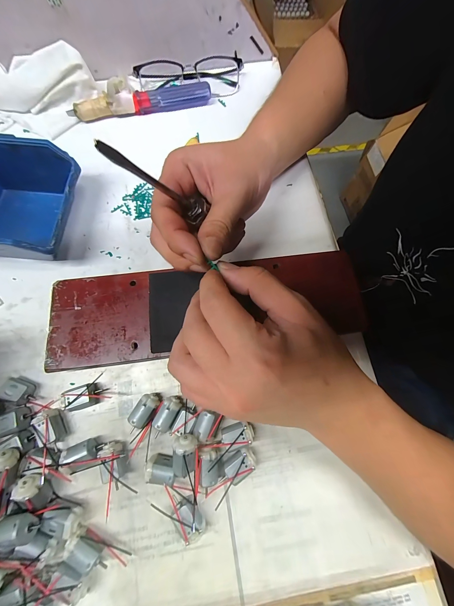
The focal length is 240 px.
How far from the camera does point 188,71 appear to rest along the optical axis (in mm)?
326

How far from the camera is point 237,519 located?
0.202 m

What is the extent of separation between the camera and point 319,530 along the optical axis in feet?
0.654

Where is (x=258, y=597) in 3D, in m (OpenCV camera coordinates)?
(0.024, 0.231, 0.187)

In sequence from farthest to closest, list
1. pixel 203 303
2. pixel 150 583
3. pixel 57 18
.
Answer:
pixel 57 18 → pixel 150 583 → pixel 203 303

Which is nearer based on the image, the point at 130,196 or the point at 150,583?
the point at 150,583

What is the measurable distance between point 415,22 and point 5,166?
424 millimetres

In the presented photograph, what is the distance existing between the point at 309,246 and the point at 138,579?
340mm

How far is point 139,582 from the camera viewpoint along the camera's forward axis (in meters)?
0.189

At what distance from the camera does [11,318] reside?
0.799 ft

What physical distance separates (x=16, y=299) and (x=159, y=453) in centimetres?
21.4

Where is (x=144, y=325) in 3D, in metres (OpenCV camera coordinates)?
(-0.076, 0.021, 0.220)

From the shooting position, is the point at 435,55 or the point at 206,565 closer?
the point at 206,565

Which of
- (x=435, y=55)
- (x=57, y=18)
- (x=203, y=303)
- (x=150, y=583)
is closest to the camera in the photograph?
(x=203, y=303)

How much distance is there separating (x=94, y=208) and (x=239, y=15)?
0.302 metres

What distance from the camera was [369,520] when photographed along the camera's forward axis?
0.199 m

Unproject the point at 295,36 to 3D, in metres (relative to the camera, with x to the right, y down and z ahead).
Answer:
(0.314, -1.227, 1.100)

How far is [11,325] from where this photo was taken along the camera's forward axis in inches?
9.53

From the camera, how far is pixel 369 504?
20.3 cm

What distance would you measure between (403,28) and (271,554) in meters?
0.479

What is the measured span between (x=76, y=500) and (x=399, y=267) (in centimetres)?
39.9

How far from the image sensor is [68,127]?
0.311m

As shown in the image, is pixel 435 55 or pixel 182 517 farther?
pixel 435 55
